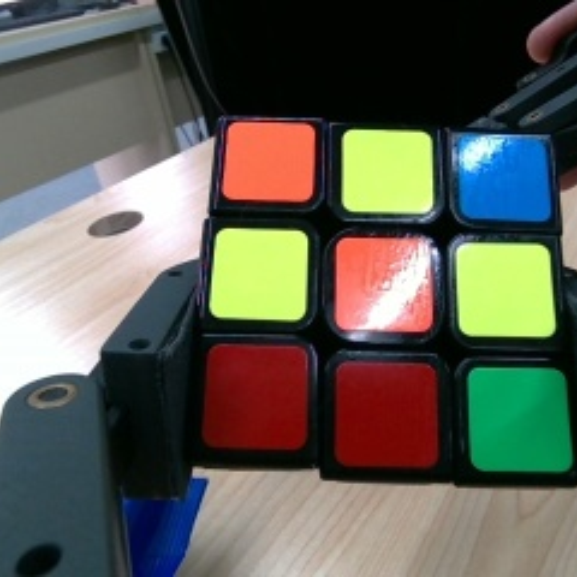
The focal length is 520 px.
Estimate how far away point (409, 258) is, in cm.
8.5
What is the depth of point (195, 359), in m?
0.083
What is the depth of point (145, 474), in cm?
7.5
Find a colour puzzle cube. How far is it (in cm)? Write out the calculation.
Location: (388, 376)
Opposite edges: (200, 291), (562, 313)
Size in the image = sqrt((562 - 200)^2 + (313 - 291)^2) = 363 px
Real size: about 5.8 cm
Distance from the camera = focal length * real size / size in the image = 520 * 5.8 / 363 = 8.3 cm
